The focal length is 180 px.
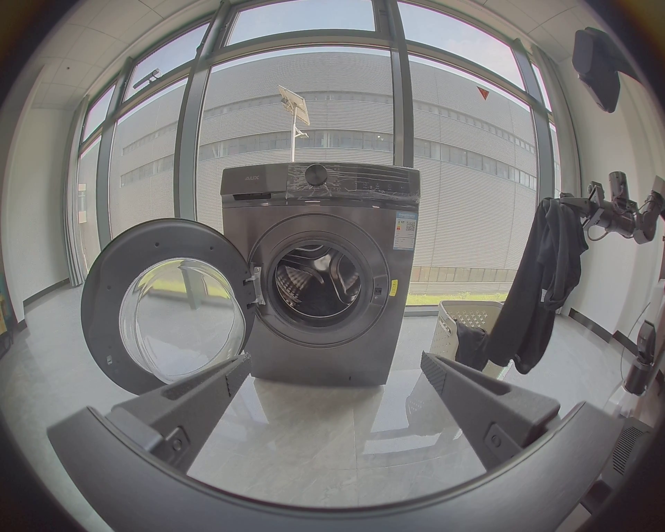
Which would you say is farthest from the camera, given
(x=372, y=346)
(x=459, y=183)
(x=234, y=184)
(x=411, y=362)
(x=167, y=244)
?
(x=459, y=183)

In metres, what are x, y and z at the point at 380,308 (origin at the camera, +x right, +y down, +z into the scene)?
(0.153, 0.137, 0.561)

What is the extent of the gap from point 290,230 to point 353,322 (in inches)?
13.96

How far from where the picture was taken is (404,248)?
501mm

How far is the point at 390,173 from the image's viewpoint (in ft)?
1.460

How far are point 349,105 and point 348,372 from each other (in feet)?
4.833

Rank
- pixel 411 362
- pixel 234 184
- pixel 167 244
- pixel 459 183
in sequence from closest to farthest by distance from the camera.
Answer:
pixel 167 244 → pixel 234 184 → pixel 411 362 → pixel 459 183

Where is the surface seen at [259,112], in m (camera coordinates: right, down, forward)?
(-0.494, -1.039, 0.931)

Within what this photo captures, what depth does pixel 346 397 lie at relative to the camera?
0.630 meters

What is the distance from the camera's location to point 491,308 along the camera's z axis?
688 millimetres

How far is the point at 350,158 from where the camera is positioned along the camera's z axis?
1.008m

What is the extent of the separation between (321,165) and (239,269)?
0.359 m

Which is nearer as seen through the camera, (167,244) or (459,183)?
(167,244)

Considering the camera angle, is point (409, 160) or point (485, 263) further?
point (485, 263)

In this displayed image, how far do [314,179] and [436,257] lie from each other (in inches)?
42.25

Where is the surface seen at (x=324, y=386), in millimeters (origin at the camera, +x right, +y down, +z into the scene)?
(-34, 508, 670)

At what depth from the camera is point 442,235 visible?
1112 mm

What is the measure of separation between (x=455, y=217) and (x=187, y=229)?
140.4cm

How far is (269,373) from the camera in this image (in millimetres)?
658

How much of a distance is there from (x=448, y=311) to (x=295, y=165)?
85.4 centimetres

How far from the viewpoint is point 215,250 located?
0.389 meters

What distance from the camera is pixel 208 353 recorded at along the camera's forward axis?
351 mm

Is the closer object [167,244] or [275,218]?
[167,244]
